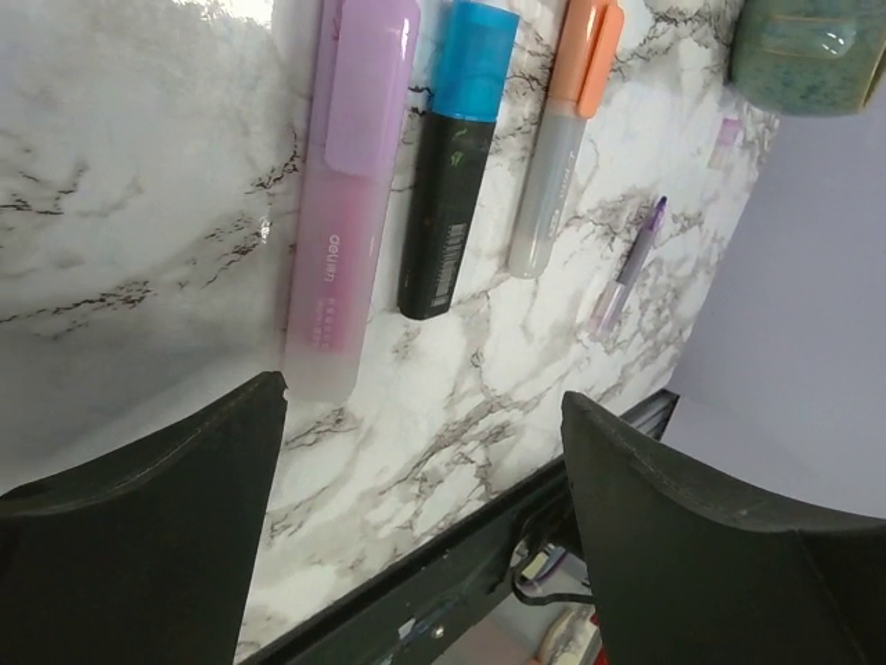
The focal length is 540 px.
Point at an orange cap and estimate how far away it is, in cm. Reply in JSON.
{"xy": [595, 21], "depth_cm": 20.4}
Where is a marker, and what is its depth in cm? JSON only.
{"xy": [367, 35], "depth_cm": 14.0}
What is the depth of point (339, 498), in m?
0.23
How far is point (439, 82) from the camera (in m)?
0.17
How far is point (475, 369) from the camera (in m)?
0.28
